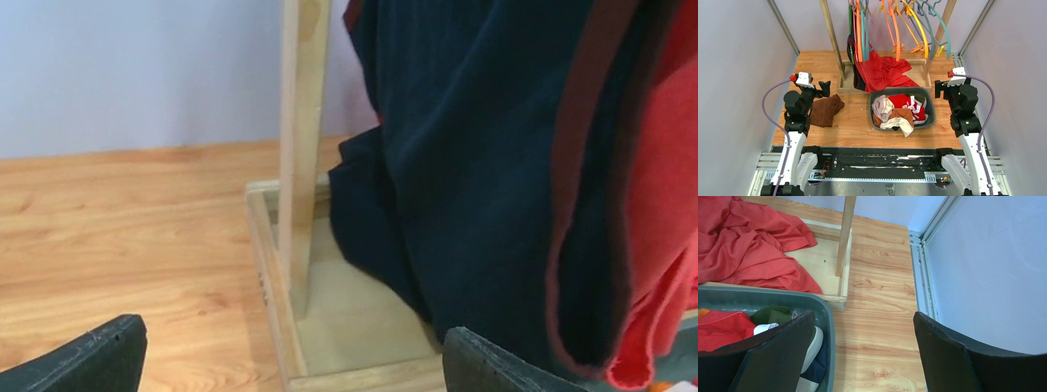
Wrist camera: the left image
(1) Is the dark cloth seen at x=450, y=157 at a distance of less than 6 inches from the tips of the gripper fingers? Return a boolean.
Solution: false
